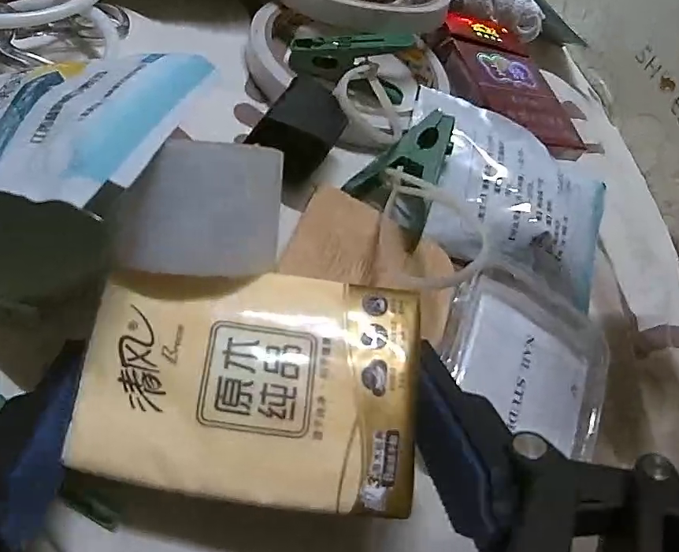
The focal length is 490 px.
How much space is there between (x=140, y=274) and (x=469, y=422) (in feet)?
0.243

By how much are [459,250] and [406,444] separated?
0.083m

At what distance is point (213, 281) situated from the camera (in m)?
0.100

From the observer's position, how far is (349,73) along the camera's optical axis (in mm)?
179

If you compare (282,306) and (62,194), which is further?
(282,306)

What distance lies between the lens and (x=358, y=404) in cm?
9.7

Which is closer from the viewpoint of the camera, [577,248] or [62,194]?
[62,194]

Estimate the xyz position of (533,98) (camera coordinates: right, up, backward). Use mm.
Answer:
(94, 78, -204)

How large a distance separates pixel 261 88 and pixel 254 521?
14.6 cm

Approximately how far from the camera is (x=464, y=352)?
15.1 centimetres

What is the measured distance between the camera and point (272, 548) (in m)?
0.107

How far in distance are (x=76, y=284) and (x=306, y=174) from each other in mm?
77

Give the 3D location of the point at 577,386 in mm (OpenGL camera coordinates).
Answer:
(92, -43, -166)

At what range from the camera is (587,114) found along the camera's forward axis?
0.260 meters

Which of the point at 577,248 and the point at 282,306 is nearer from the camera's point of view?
the point at 282,306

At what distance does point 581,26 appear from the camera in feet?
0.992

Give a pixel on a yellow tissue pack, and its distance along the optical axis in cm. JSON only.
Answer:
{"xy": [248, 384], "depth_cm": 9.3}

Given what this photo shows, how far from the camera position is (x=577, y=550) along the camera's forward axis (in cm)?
14.0

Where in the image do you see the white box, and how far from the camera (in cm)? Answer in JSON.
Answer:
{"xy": [634, 37], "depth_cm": 25.9}
